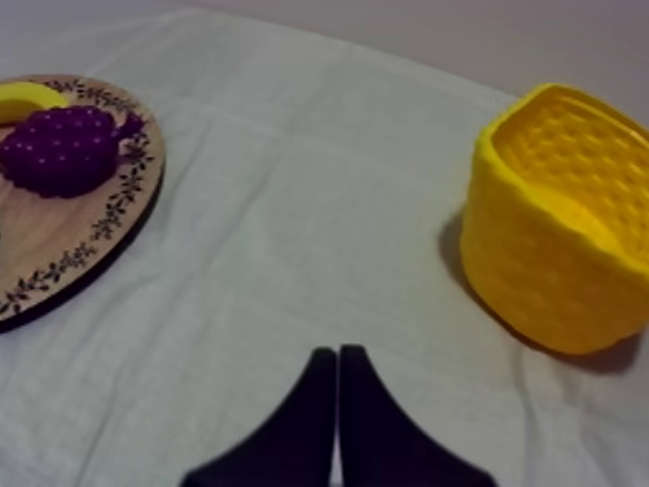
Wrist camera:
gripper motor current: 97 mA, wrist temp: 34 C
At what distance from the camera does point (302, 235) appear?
0.355 m
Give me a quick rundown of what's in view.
A white cloth-covered surface with a round wooden board holding toy fruit on one side, a yellow basket on the other, and dark gripper fingers at the bottom.
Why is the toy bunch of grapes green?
It isn't green, the grapes are purple.
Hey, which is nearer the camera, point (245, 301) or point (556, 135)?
point (245, 301)
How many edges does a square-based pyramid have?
A square-based pyramid has 8 edges.
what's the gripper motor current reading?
The gripper motor current is 97 mA.
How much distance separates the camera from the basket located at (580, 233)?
0.250 m
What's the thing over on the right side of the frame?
A yellow basket
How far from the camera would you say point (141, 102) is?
0.414 m
